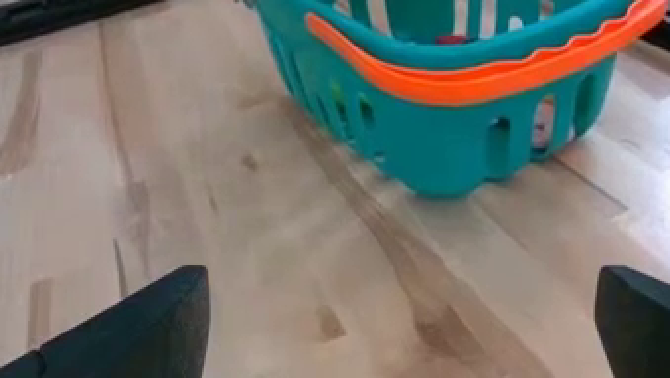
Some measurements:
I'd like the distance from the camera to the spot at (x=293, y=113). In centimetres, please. About 43.0 centimetres.
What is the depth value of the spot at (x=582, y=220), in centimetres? About 29.7 centimetres.
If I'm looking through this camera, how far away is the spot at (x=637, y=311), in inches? About 3.9 inches.
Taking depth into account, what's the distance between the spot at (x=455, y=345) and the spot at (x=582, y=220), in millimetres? About 94 millimetres.
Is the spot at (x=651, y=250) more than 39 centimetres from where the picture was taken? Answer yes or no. No.
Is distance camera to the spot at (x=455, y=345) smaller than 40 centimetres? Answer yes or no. Yes.
